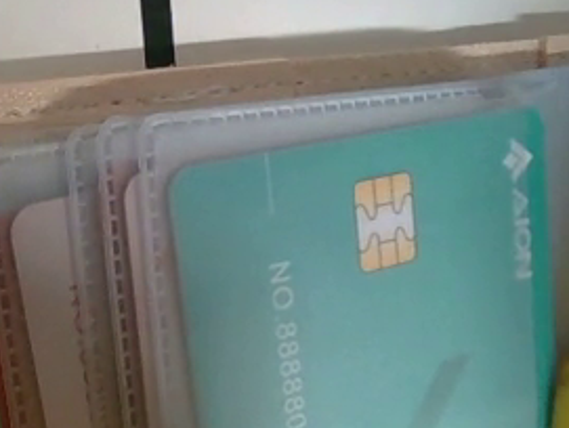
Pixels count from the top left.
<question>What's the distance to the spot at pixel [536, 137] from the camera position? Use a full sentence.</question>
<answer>The spot at pixel [536, 137] lies at roughly 4.8 inches from the camera.</answer>
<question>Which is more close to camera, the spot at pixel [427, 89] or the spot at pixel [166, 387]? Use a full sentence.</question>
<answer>Depth-wise, of the spot at pixel [427, 89] and the spot at pixel [166, 387], the nearer is the spot at pixel [166, 387].</answer>
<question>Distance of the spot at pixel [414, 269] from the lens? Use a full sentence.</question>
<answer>The distance between the lens and the spot at pixel [414, 269] is 4.4 inches.</answer>
